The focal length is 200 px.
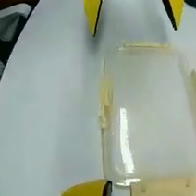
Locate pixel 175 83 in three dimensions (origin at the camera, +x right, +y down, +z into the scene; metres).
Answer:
(0.095, -0.018, 0.228)

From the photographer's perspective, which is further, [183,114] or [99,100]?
[99,100]

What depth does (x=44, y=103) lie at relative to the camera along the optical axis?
9.07 inches

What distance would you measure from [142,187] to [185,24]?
0.883 feet

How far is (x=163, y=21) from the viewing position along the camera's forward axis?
0.299 metres

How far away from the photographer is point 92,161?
0.189 m

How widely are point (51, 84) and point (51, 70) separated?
23 millimetres

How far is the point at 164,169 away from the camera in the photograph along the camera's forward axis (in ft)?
0.571

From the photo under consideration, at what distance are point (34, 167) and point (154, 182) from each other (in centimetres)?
12.3

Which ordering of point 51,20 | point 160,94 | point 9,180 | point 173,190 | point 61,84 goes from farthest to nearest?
point 51,20
point 61,84
point 160,94
point 9,180
point 173,190

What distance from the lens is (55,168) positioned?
0.188 meters

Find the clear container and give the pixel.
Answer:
(151,115)

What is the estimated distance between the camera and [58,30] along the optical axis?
305mm

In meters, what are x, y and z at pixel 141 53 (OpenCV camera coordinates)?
(0.058, -0.062, 0.260)

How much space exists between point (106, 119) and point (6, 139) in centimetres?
12.3

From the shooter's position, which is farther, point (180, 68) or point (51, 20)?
point (51, 20)

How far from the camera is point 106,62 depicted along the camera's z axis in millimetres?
256

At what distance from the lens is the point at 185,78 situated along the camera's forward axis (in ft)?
0.755
